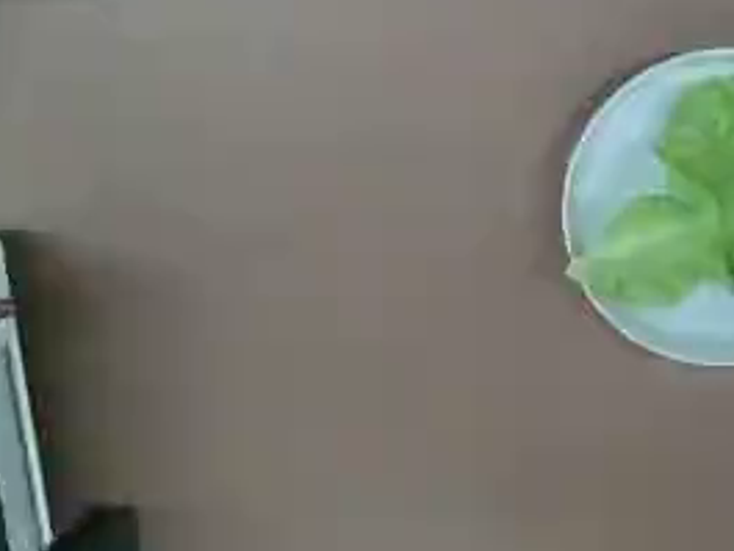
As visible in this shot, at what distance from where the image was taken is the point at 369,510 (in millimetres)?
695

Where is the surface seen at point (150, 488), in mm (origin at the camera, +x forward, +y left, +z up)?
(713, 132, -132)

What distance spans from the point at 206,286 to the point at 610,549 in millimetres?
299

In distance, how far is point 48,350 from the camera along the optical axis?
27.50 inches

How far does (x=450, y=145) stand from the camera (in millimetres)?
626

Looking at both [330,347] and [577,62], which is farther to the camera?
[330,347]

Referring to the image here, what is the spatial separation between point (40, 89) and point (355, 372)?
9.87 inches

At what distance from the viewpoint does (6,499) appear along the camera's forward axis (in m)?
0.66

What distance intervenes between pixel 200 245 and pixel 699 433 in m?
0.32

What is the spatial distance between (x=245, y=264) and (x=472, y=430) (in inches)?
6.75

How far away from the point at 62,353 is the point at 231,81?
0.20 m

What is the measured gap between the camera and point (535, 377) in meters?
0.66

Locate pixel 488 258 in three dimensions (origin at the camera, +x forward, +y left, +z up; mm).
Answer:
(640, -74, 10)

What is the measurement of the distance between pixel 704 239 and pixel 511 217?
0.11 m

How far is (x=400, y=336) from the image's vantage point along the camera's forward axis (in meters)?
0.66

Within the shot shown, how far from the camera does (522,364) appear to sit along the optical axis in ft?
2.15

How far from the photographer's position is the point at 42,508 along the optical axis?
27.84 inches

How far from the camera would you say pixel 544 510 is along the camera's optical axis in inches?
26.67

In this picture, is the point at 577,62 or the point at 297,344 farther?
the point at 297,344

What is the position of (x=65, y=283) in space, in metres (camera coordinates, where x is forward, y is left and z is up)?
(0.685, 0.180, -0.003)

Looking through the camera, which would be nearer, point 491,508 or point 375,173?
point 375,173
